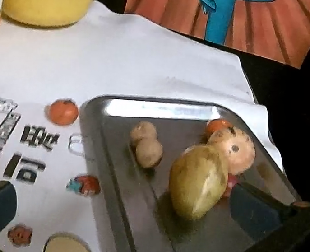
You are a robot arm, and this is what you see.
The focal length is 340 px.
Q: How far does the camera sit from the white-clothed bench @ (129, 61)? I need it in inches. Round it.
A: The depth is 20 in.
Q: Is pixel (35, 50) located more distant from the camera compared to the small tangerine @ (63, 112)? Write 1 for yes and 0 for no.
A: 1
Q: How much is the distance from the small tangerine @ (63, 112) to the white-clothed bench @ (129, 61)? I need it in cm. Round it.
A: Approximately 20 cm.
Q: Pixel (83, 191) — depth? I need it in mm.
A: Estimated at 286 mm.
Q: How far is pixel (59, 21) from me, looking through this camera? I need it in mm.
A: Pixel (59, 21) sits about 513 mm away.
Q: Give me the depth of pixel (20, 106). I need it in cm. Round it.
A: 35 cm, roughly.
